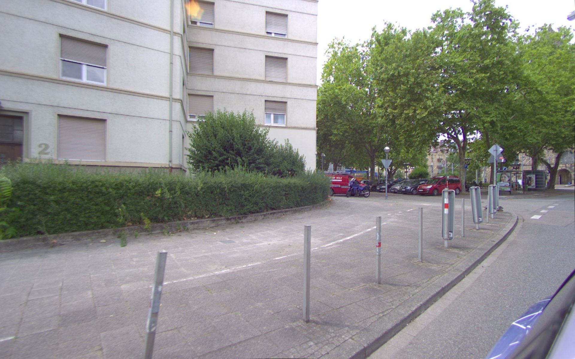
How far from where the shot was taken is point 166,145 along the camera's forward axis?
13736mm

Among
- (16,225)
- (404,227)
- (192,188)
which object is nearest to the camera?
(16,225)

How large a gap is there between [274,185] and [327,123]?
101 ft

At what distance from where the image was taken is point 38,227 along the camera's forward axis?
18.3 ft

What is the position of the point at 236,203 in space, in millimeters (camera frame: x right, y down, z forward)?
(-1410, 785, 8867)

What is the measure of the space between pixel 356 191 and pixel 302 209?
12723 millimetres

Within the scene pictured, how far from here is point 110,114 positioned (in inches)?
488

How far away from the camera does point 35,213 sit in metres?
5.51

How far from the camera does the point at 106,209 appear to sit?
20.7ft

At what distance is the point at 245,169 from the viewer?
31.0ft

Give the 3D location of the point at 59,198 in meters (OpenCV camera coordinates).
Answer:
(-4.34, 0.42, 5.76)

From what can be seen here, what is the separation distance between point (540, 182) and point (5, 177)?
50.4m

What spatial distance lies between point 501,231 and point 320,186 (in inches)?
273

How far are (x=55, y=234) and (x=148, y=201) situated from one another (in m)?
1.83

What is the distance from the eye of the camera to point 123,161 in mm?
12634

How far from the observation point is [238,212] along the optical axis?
29.1 ft

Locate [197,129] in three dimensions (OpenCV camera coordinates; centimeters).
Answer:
(-325, -168, 1120)

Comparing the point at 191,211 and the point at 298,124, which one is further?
the point at 298,124

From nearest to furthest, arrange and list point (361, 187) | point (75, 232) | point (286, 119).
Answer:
point (75, 232) → point (286, 119) → point (361, 187)

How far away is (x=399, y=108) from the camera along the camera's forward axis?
25.7 m

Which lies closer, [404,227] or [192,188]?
[192,188]

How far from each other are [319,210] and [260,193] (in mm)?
3105

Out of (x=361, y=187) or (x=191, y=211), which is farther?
(x=361, y=187)
